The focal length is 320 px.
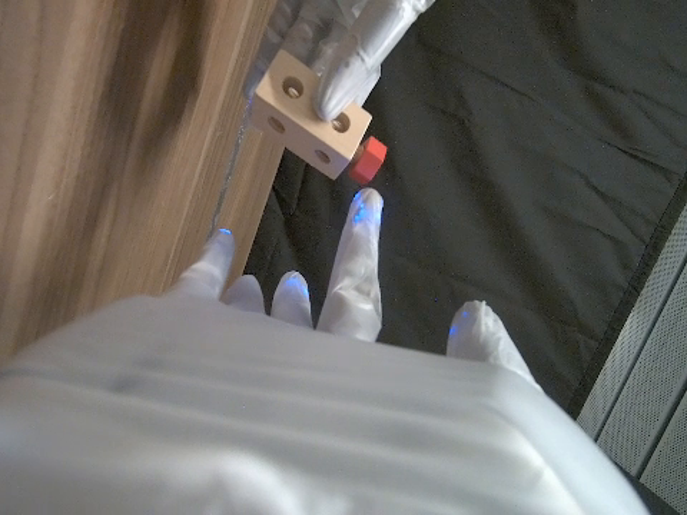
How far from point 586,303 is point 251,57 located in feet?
2.619

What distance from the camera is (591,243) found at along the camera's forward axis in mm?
724

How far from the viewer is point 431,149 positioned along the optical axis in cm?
68.2

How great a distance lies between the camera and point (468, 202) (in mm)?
698

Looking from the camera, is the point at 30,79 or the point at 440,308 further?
the point at 440,308

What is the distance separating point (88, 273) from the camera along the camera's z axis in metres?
0.218

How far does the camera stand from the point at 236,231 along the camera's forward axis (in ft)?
1.718

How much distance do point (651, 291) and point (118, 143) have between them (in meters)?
1.733

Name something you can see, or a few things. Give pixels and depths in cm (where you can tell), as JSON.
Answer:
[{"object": "red screw", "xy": [367, 159]}, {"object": "block", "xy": [312, 118], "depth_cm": 18.6}]

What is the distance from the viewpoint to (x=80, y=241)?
202mm

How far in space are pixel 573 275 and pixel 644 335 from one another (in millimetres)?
877

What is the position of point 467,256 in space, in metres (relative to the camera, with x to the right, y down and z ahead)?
(0.264, 0.000, 0.709)

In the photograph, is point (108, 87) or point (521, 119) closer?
point (108, 87)

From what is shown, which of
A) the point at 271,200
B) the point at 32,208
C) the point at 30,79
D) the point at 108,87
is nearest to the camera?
the point at 30,79

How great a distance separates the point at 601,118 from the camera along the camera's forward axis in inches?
27.54

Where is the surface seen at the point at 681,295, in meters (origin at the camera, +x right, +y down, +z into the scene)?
(1.249, 0.133, 1.273)

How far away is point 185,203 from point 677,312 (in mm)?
1702

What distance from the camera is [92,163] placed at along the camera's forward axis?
0.192m
